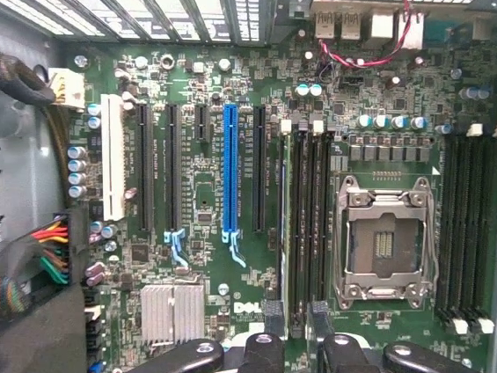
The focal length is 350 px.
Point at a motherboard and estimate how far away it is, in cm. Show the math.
Location: (246, 178)
Opposite edges: (287, 41), (296, 369)
Apparent span = sqrt((296 - 287)^2 + (369 - 41)^2) = 328 px
Real span ≈ 25.1 cm
Depth = focal length * real span / apparent span = 350 * 25.1 / 328 = 26.8 cm
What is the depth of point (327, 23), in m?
0.234
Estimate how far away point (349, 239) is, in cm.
26.1
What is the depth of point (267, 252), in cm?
26.2
